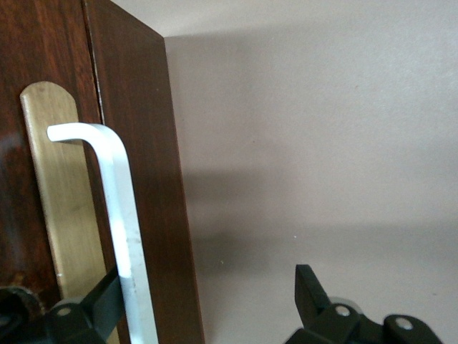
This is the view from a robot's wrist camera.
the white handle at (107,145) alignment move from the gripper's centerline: Left 1.8 in, then up 3.1 in.
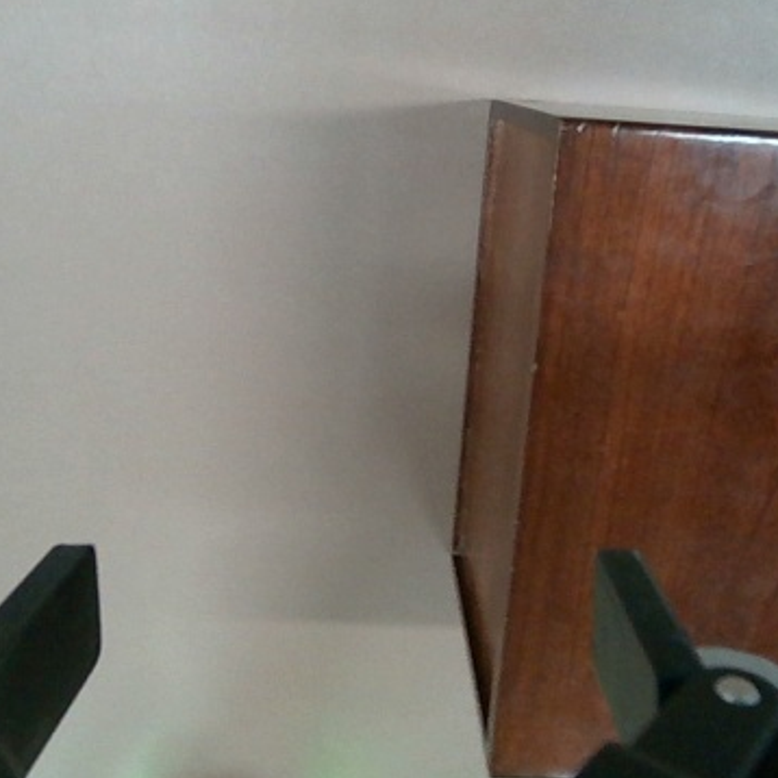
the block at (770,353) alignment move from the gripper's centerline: Right 7.2 in, then up 0.2 in.
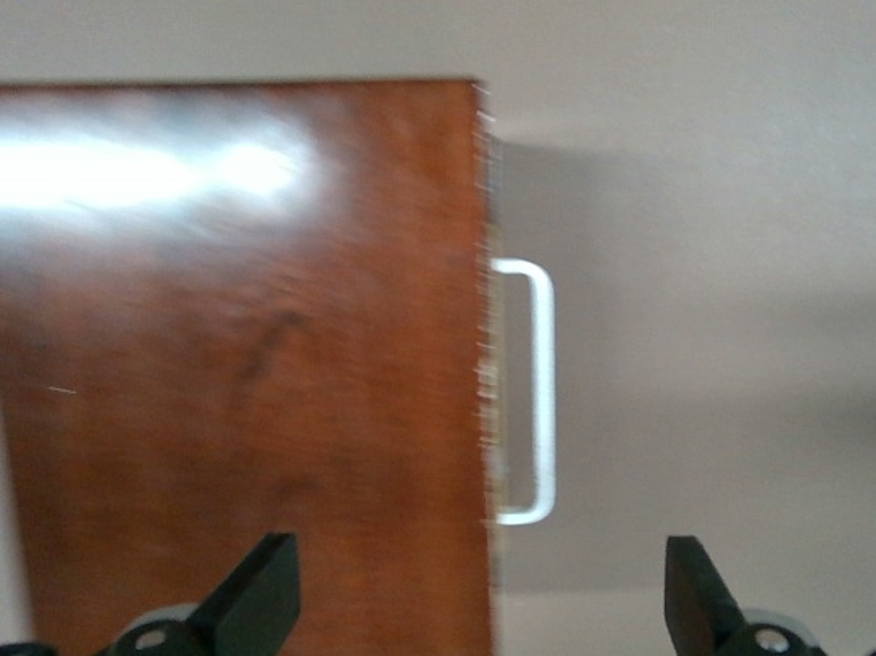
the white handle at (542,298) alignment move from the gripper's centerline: Right 1.1 in, then up 2.3 in.
